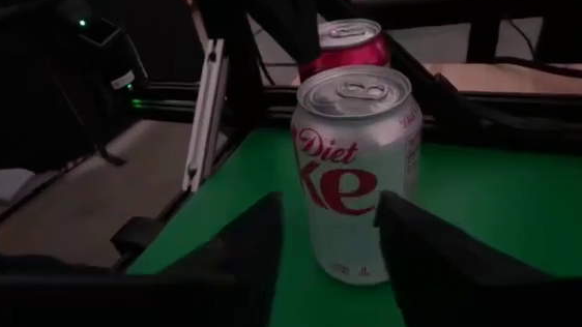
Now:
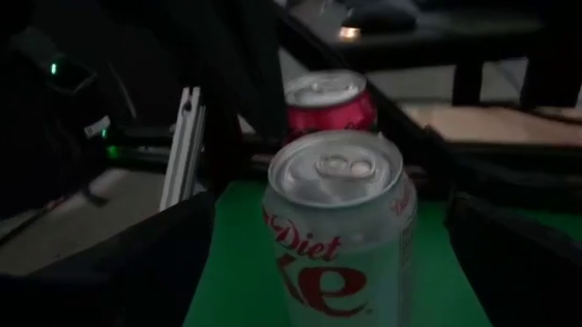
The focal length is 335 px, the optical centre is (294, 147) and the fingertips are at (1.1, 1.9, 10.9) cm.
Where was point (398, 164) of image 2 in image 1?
[406, 88]
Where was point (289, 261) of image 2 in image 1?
[314, 167]
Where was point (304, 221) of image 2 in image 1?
[328, 131]
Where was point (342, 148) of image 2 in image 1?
[359, 78]
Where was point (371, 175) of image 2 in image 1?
[383, 97]
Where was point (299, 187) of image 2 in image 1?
[324, 106]
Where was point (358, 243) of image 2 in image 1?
[372, 149]
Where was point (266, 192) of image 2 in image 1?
[294, 115]
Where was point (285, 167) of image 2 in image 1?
[312, 91]
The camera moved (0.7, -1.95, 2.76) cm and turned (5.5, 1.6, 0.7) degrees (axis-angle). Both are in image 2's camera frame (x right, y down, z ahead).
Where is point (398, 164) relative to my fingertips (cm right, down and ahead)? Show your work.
Match in image 1: (406, 88)
Lens distortion: small
With the camera's turn undone = (406, 88) rotated by (-5.5, -1.6, -0.7) degrees = (394, 120)
Shift in y = 120 − 164 = -44 px
Pixels from centre = 120 − 147 = -27 px
Depth = (focal length × move down − pixels from centre × move ahead) / shift = (335 × (-1.95) − (-27) × 2.76) / (-44) = (-653.25 − (-74.52)) / (-44) = -578.73 / (-44) = 13.2 cm
Right of the camera = (x − centre x) × depth / focal length = (398 − 294) × 13.2 / 335 = 4.1 cm
Down from the camera = (y − centre y) × depth / focal length = (164 − 147) × 13.2 / 335 = 0.7 cm
From the fingertips = (right, down, depth) − fingertips = (4.1, 0.7, 13.2) − (1.1, 1.9, 10.9) = (3.0, -1.2, 2.3) cm
Between the fingers? no
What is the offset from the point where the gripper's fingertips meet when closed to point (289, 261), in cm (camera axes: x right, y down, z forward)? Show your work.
Match in image 1: (314, 167)
Lens distortion: small
With the camera's turn undone = (314, 167) rotated by (-5.5, -1.6, -0.7) degrees = (305, 199)
Shift in y = 199 − 261 = -62 px
Pixels from centre = 199 − 147 = 52 px
Depth = (focal length × move down − pixels from centre × move ahead) / shift = (335 × (-1.95) − 52 × 2.76) / (-62) = (-653.25 − 143.52) / (-62) = -796.77 / (-62) = 12.9 cm
Right of the camera = (x − centre x) × depth / focal length = (289 − 294) × 12.9 / 335 = -0.2 cm
Down from the camera = (y − centre y) × depth / focal length = (261 − 147) × 12.9 / 335 = 4.4 cm
From the fingertips = (right, down, depth) − fingertips = (-0.2, 4.4, 12.9) − (1.1, 1.9, 10.9) = (-1.3, 2.5, 2.0) cm
Between the fingers? no
